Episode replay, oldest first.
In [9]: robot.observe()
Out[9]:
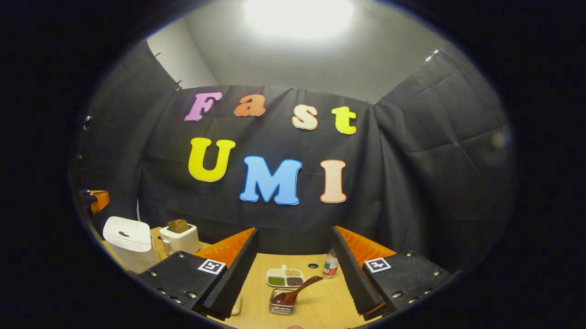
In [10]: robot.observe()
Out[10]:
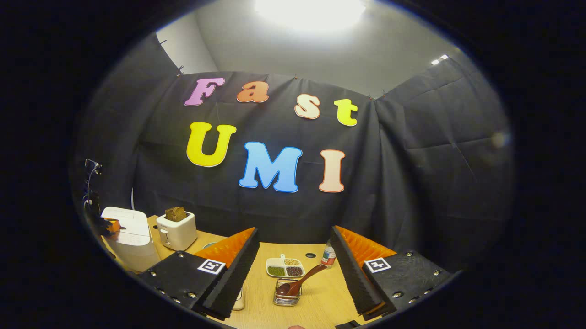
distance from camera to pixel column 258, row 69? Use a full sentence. The estimated depth of pixel column 258, row 69 from the camera is 210.5 cm.
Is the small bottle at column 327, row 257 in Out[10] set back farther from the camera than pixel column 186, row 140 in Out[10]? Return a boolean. False
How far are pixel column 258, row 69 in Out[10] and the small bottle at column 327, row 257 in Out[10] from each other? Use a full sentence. From pixel column 258, row 69 in Out[10] to the small bottle at column 327, row 257 in Out[10] it is 307.8 cm.
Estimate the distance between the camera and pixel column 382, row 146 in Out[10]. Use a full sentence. The depth at pixel column 382, row 146 in Out[10] is 91.4 cm.
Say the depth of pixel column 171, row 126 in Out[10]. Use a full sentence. In camera coordinates, pixel column 171, row 126 in Out[10] has a depth of 70.7 cm.
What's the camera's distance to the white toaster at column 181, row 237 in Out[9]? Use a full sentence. Seen from the camera, the white toaster at column 181, row 237 in Out[9] lies at a depth of 41.0 cm.
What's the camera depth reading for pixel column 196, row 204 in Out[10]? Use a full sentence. Pixel column 196, row 204 in Out[10] sits 72.7 cm from the camera.
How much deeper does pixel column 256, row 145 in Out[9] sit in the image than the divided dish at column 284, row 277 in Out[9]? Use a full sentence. Subtracting the depth of the divided dish at column 284, row 277 in Out[9] from that of pixel column 256, row 145 in Out[9] gives 46.0 cm.
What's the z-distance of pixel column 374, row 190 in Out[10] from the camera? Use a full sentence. Pixel column 374, row 190 in Out[10] has a depth from the camera of 84.1 cm.
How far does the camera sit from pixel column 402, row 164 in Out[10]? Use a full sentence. The distance between the camera and pixel column 402, row 164 in Out[10] comes out to 74.8 cm.
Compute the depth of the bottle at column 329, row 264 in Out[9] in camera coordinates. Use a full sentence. As far as I can tell, the bottle at column 329, row 264 in Out[9] is 44.1 cm from the camera.
